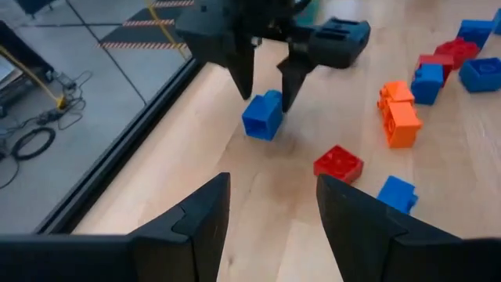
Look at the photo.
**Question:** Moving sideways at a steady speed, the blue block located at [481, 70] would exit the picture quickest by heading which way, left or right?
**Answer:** right

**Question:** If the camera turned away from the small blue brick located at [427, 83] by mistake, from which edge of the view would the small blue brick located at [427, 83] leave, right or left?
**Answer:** right

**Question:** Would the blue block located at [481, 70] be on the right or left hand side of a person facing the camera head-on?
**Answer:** left

